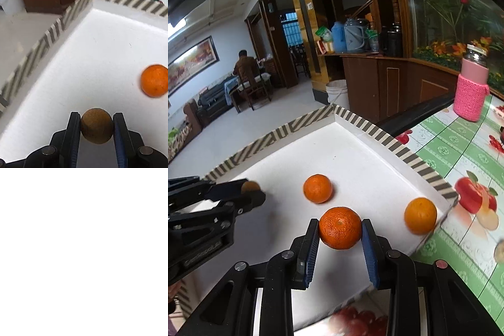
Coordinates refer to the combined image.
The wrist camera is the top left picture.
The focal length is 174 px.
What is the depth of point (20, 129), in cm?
14.1
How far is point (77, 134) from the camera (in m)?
0.100
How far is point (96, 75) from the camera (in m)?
0.175
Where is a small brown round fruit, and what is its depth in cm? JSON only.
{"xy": [96, 125], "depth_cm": 10.9}
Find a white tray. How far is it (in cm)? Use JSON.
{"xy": [112, 39], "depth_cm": 20.3}
